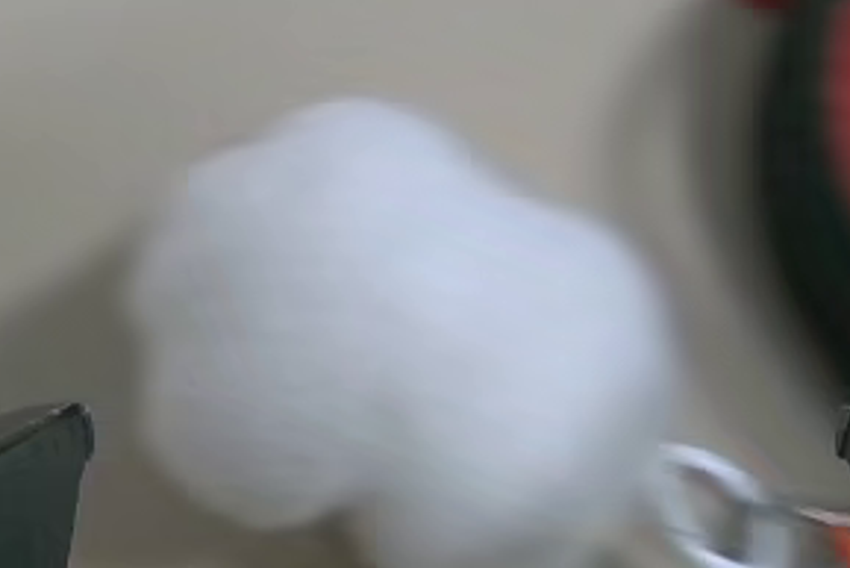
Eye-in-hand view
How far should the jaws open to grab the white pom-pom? Around 6cm.
